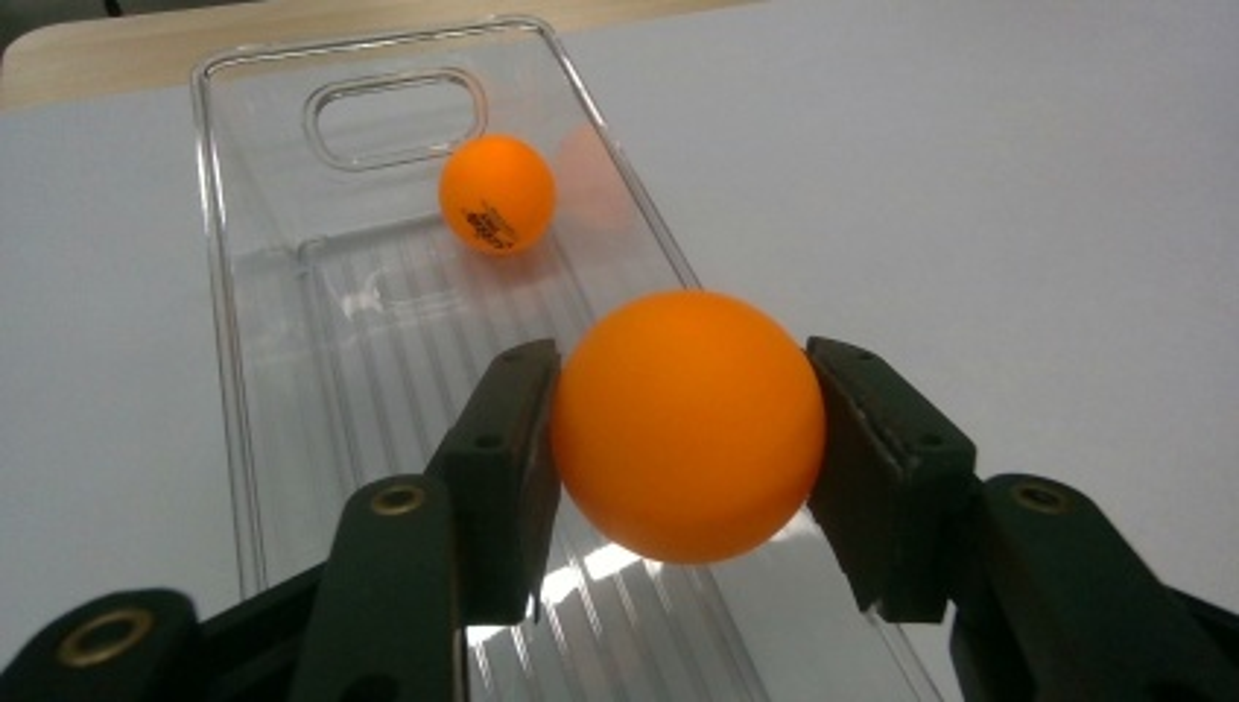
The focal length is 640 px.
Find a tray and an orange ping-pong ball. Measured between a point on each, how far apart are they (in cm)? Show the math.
Tray: pixel (366, 314), depth: about 21.6 cm
Orange ping-pong ball: pixel (498, 182), depth: about 20.3 cm
Offset in the image plane: about 6.3 cm
Depth offset = 21.6 - 20.3 = 1.3 cm
Total distance = sqrt(offset in the image plane^2 + depth offset^2) = sqrt(6.3^2 + 1.3^2) = 6.4 cm
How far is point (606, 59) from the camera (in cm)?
30.3
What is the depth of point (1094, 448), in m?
0.22
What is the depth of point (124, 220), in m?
0.23
